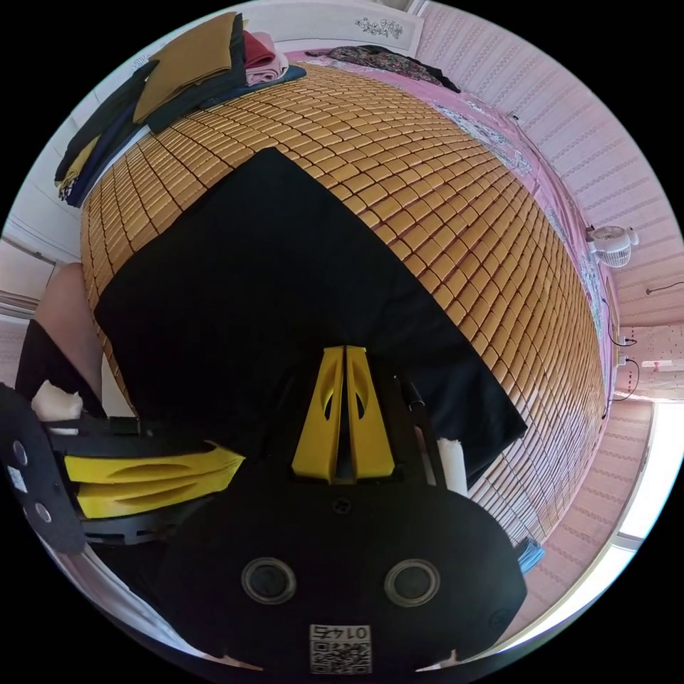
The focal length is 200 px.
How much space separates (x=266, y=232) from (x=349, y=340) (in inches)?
4.66

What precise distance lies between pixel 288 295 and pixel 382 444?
12.8cm

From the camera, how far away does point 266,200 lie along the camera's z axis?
15.0cm

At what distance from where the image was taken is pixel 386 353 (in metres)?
0.16

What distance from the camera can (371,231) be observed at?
16.8 cm

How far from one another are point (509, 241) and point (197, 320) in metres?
0.40

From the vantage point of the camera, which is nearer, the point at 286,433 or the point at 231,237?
the point at 286,433

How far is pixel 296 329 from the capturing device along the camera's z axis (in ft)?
0.49

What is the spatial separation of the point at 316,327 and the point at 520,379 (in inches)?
10.09

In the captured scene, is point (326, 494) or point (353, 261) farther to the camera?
point (353, 261)

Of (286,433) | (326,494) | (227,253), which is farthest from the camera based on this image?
(227,253)

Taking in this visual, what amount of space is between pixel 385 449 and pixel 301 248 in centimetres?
15.8

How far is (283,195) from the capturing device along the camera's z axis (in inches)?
6.02

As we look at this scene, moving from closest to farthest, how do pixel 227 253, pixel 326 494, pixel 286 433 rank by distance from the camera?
pixel 326 494 < pixel 286 433 < pixel 227 253

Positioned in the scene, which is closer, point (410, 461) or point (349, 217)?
point (410, 461)

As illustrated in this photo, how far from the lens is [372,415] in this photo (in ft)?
0.25

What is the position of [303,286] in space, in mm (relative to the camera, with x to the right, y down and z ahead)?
(-32, -49, 153)

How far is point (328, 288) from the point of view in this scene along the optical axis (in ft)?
0.51

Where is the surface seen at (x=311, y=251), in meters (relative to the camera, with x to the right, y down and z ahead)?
(-0.027, -0.081, 0.155)

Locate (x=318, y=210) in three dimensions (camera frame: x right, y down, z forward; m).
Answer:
(-0.024, -0.128, 0.158)

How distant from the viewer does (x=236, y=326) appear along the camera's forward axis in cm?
14.3

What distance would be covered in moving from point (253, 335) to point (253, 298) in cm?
2.9

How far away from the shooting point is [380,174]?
17.7 cm
